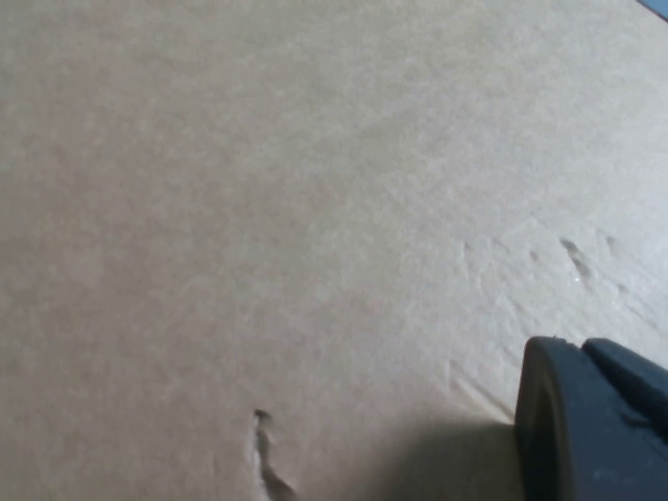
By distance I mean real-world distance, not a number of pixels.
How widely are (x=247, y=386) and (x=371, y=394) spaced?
0.076ft

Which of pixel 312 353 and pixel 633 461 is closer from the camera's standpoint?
pixel 633 461

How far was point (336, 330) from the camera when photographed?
0.13m

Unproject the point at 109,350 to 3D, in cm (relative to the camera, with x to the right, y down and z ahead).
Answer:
(-3.9, 1.6, 11.4)

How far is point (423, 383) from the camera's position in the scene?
123 mm

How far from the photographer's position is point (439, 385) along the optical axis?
124 mm

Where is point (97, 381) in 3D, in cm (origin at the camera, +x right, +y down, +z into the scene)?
(-4.0, 2.1, 11.0)

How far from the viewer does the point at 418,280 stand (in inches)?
5.43

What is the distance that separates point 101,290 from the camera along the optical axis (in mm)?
121

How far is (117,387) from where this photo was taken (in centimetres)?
11.1

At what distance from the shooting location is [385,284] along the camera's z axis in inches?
5.33

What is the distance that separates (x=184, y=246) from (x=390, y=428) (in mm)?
55

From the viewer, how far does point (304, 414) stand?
11.4cm

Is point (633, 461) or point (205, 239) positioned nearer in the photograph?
point (633, 461)

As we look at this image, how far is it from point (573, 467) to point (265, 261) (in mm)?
75

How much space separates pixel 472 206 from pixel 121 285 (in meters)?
0.08

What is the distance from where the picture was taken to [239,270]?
13.0 centimetres

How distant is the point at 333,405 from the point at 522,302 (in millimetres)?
51

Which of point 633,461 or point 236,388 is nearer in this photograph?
point 633,461

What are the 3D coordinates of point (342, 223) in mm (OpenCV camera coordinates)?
(4, -8, 143)
